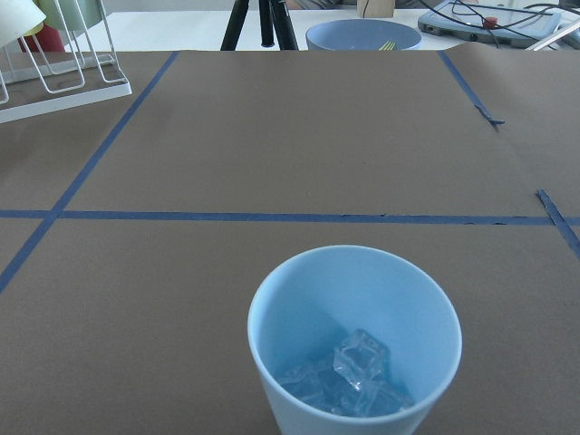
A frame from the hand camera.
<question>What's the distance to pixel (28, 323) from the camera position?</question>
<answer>It's 262 mm away.</answer>
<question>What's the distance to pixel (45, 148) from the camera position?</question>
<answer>It's 429 mm away.</answer>
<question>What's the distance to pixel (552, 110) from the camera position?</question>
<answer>It's 475 mm away.</answer>
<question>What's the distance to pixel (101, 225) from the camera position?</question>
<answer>It's 333 mm away.</answer>
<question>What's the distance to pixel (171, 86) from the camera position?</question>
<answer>It's 545 mm away.</answer>
